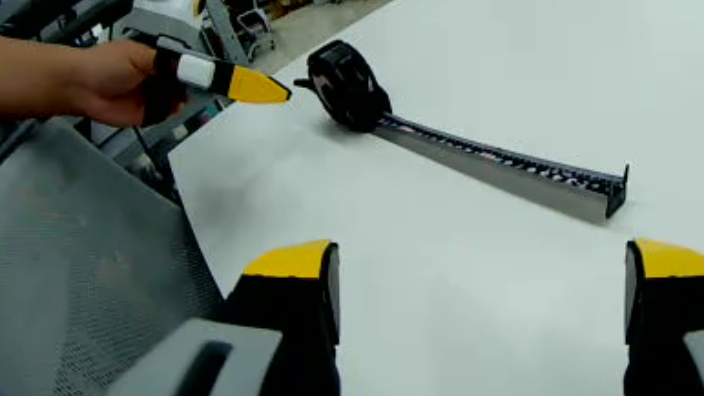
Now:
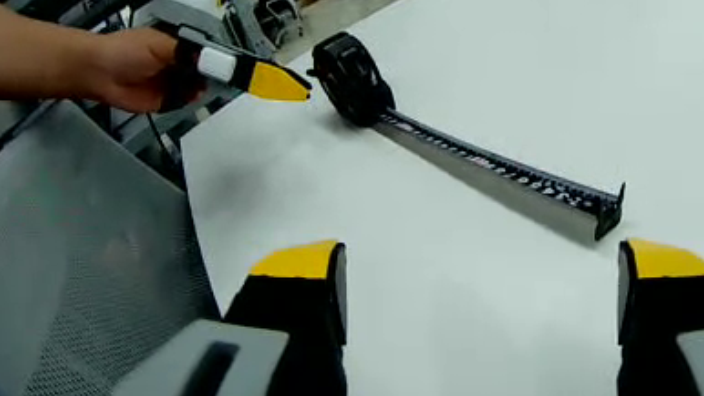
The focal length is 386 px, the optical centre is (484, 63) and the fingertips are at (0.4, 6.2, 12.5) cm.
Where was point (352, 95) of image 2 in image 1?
[349, 102]
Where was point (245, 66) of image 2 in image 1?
[223, 72]
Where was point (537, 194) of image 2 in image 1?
[545, 181]
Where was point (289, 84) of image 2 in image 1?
[270, 88]
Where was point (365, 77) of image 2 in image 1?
[362, 83]
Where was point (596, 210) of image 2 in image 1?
[604, 191]
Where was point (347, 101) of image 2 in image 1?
[344, 107]
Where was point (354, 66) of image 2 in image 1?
[352, 73]
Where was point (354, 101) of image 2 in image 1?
[351, 107]
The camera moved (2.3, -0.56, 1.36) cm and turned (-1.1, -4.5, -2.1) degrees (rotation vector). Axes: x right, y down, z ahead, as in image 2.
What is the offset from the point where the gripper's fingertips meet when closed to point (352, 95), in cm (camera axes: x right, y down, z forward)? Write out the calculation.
Match in image 1: (349, 102)
Lens distortion: small
With the camera's turn undone = (349, 102) rotated by (1.1, 4.5, 2.1) degrees = (381, 89)
Shift in x = 381 − 352 = 29 px
Pixels from centre = 381 − 484 = -103 px
Depth = (focal length × move right − pixels from centre × move ahead) / shift = (386 × 2.3 − (-103) × 1.36) / 29 = (887.8 − (-140.08)) / 29 = 1027.88 / 29 = 35.4 cm
Right of the camera ≈ -12.6 cm
Down from the camera ≈ 3.1 cm
Offset = (right, down, depth) − fingertips = (-12.6, 3.1, 35.4) − (0.4, 6.2, 12.5) = (-13.0, -3.1, 22.9) cm
Between the fingers? no
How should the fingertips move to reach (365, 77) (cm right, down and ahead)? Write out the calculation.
Match in image 1: (362, 83)
Lens distortion: small
With the camera's turn undone = (362, 83) rotated by (1.1, 4.5, 2.1) degrees = (394, 71)
Shift in x = 394 − 365 = 29 px
Pixels from centre = 394 − 484 = -90 px
Depth = (focal length × move right − pixels from centre × move ahead) / shift = (386 × 2.3 − (-90) × 1.36) / 29 = (887.8 − (-122.4)) / 29 = 1010.2 / 29 = 34.8 cm
Right of the camera ≈ -11.1 cm
Down from the camera ≈ 1.3 cm
Offset = (right, down, depth) − fingertips = (-11.1, 1.3, 34.8) − (0.4, 6.2, 12.5) = (-11.5, -4.9, 22.3) cm
Between the fingers? no
